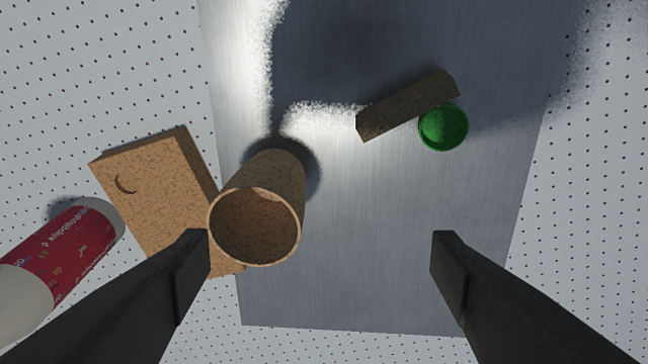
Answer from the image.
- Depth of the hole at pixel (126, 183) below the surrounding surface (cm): 0.5
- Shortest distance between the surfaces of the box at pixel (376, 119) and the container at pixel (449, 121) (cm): 0.5
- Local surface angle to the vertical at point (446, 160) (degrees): 90
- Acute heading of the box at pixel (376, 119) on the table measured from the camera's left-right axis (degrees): 30
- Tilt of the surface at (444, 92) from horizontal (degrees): 0
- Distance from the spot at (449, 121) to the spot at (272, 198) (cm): 14.4
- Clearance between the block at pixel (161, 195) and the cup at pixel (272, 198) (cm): 2.4
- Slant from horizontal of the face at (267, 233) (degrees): 86
